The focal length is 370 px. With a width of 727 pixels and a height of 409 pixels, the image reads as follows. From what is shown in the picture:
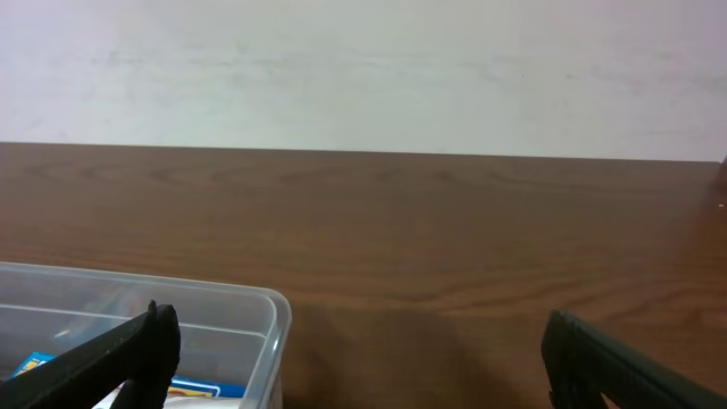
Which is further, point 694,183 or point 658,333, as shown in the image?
point 694,183

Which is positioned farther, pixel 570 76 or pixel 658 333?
pixel 570 76

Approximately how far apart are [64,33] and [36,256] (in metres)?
0.371

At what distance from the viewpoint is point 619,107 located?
1.833 ft

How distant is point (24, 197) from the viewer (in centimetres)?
48.7

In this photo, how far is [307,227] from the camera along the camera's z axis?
43.1 centimetres

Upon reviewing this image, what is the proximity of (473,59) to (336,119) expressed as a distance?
0.224 m

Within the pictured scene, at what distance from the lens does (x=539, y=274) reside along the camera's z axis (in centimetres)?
36.2

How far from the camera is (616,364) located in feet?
0.228

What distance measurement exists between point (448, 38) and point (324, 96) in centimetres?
20.1

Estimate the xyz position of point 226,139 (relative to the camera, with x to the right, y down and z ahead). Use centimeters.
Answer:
(-22.6, -10.8, 62.4)

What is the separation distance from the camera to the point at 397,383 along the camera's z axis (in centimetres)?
26.2

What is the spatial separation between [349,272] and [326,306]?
0.160ft

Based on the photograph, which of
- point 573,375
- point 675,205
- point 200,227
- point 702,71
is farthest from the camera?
point 702,71

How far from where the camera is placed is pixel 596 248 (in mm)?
399

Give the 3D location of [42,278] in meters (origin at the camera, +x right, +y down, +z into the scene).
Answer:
(-0.226, 0.054, 0.259)

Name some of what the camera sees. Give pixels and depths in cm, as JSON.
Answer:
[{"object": "white wall", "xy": [364, 68], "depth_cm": 55.2}]

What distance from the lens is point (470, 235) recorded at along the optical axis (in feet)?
1.373
